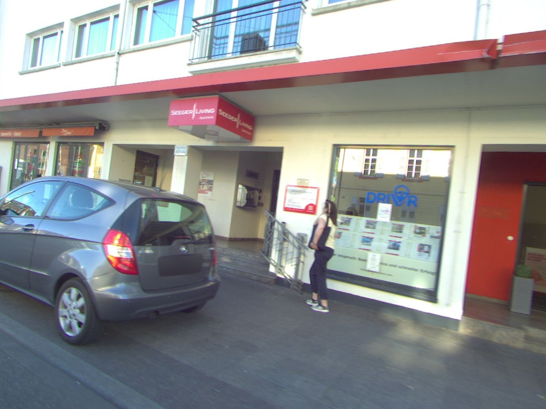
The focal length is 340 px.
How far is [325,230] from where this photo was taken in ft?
17.2

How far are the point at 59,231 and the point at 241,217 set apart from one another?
22.9 ft

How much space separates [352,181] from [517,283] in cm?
500

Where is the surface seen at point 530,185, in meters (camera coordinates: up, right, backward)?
(0.34, 4.89, -6.54)

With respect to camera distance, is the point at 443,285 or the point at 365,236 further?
the point at 365,236

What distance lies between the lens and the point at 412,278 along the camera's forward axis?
5.66m

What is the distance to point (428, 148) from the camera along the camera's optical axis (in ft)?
18.3

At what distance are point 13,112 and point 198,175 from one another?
6549mm

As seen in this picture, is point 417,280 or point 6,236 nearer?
point 6,236

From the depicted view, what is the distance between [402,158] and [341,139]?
18.9ft

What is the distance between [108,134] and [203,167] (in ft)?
9.39

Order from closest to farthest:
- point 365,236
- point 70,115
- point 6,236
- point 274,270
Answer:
point 6,236
point 365,236
point 274,270
point 70,115

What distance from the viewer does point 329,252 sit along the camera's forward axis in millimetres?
5316

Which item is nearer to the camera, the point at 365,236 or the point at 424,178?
the point at 365,236

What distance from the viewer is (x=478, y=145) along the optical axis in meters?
5.25

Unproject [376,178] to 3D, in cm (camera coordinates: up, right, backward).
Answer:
(84, 350, -1154)

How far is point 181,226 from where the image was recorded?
3.84 metres

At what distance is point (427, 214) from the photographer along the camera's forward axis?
33.7 ft

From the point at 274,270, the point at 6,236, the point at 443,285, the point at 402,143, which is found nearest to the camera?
the point at 6,236

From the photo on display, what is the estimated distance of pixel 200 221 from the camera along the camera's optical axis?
4.14 metres

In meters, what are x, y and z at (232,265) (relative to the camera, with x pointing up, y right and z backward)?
(-1.30, -0.89, -7.44)

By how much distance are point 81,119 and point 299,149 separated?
701 cm

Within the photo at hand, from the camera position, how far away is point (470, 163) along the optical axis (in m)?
5.27
